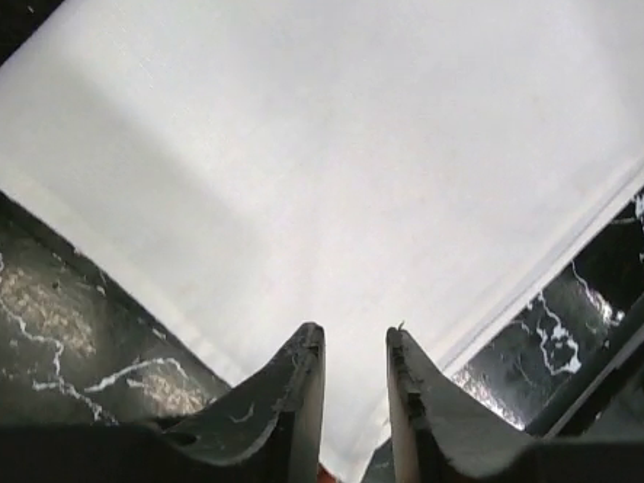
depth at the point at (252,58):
230 millimetres
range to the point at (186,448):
68 millimetres
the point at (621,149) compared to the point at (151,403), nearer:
the point at (151,403)
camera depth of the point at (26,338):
231 millimetres
